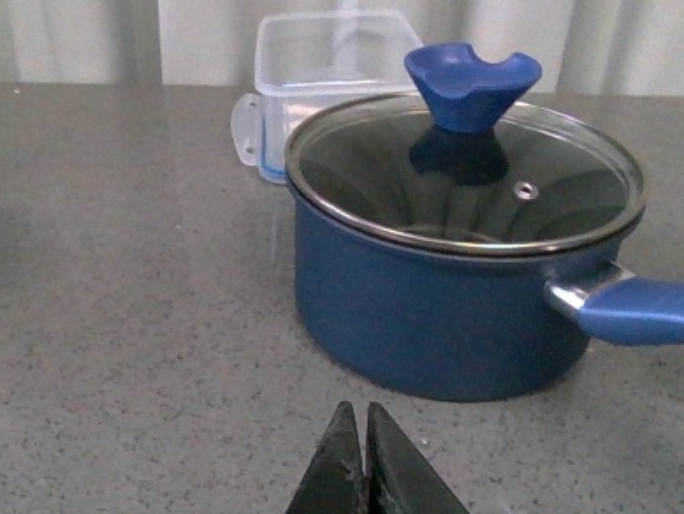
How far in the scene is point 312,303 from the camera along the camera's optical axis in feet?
1.15

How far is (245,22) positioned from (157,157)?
0.20 metres

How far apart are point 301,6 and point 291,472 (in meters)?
0.52

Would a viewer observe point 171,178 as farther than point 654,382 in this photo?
Yes

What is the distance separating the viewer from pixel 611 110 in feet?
2.28

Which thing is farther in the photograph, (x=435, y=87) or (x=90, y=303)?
(x=90, y=303)

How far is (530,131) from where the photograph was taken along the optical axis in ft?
1.21

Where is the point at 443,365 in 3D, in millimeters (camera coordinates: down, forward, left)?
(48, 317, -45)

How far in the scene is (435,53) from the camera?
345mm

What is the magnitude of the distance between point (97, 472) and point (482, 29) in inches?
22.48

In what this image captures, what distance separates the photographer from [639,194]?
12.92 inches

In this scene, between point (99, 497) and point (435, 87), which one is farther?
point (435, 87)

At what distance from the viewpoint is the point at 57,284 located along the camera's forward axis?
39.8 centimetres

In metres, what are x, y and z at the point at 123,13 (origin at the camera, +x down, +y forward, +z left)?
(-0.242, 0.680, 0.217)

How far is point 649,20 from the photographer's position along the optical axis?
707 millimetres

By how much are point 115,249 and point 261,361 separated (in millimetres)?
147

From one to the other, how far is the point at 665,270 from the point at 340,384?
238 millimetres

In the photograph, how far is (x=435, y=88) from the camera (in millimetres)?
317

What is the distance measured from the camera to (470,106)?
1.033 ft

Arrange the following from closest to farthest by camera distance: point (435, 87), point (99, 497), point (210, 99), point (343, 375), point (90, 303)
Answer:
point (99, 497)
point (435, 87)
point (343, 375)
point (90, 303)
point (210, 99)

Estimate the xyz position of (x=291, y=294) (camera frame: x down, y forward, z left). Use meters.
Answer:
(0.022, 0.399, 0.030)

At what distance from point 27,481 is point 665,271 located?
38.1 cm

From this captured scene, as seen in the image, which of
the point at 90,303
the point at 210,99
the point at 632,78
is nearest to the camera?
the point at 90,303
